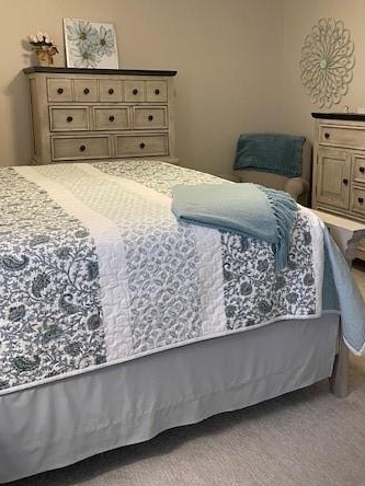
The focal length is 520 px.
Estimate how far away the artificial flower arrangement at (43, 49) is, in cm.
392.2
